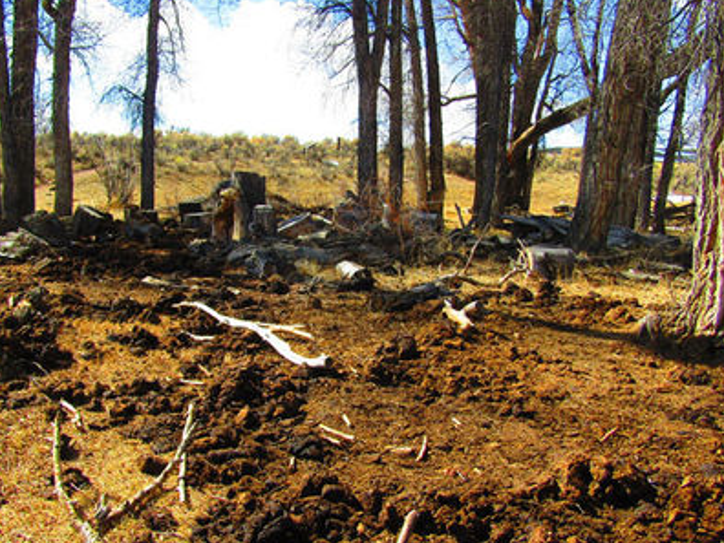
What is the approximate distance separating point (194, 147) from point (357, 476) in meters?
31.6

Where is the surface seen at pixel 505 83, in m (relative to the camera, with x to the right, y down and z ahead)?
(3.03, -4.04, 14.74)

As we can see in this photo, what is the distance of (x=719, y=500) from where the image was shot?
3234 mm

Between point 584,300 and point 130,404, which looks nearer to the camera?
point 130,404

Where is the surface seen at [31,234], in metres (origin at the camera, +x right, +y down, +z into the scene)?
(-4.63, -0.52, 8.91)

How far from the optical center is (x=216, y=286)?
24.0 ft

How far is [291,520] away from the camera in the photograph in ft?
9.65

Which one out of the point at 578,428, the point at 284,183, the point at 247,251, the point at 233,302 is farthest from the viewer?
the point at 284,183

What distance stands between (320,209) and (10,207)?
24.2ft

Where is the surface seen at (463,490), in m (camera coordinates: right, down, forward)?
(0.48, 1.07, 3.27)

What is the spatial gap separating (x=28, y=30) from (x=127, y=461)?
9897 mm

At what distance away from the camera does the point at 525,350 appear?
18.1ft

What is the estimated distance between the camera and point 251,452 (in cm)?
366

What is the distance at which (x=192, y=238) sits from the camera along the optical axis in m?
10.6

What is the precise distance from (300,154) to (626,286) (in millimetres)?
27939

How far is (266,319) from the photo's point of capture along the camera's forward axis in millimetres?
6163

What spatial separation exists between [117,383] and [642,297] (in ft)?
19.0

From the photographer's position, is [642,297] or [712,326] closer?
[712,326]

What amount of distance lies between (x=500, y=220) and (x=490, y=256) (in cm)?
313

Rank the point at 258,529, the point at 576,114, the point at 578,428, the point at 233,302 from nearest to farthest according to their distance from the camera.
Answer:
the point at 258,529
the point at 578,428
the point at 233,302
the point at 576,114

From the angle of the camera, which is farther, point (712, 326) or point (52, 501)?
point (712, 326)

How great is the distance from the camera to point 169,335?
5622 millimetres

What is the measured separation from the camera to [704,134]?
5532 millimetres
